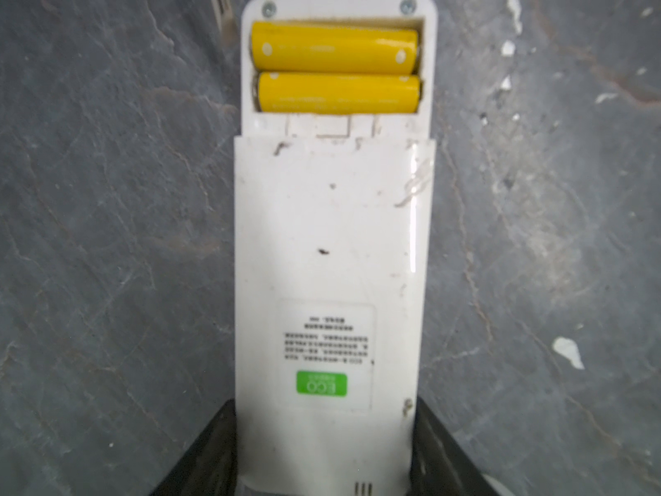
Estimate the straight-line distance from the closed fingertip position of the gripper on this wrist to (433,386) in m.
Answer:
0.039

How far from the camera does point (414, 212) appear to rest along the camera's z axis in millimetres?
72

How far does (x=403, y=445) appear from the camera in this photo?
8.0 centimetres

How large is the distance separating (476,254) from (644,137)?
54mm

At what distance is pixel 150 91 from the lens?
97mm

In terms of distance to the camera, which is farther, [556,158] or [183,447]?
[183,447]

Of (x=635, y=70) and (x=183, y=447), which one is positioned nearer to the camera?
(x=635, y=70)

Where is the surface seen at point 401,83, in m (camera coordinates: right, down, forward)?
(0.018, -0.039, 0.072)

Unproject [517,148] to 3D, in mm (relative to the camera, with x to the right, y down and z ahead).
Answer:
(56, -28, 85)

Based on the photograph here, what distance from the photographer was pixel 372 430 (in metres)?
0.080

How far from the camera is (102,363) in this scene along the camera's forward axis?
0.109 m

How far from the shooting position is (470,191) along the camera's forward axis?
3.46 inches

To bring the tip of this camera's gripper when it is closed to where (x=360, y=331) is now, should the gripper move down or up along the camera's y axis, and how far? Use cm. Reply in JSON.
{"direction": "up", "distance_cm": 3.1}

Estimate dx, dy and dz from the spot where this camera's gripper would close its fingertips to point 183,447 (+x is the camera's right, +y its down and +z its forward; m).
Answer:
(-0.056, 0.023, 0.015)

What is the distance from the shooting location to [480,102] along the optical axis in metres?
0.085

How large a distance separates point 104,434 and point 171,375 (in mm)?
42

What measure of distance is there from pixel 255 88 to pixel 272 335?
65 millimetres

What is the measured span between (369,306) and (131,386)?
0.104 metres

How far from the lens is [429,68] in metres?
0.073

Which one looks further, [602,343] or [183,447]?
[183,447]

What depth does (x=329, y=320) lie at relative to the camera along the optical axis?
0.077 metres

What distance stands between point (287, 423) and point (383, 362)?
34 mm

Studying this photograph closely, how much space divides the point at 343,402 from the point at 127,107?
119 mm

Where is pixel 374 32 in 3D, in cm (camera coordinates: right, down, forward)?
(1.1, -5.1, 7.1)

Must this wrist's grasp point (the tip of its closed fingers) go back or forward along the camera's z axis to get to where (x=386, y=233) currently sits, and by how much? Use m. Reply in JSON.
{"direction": "back", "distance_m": 0.020}
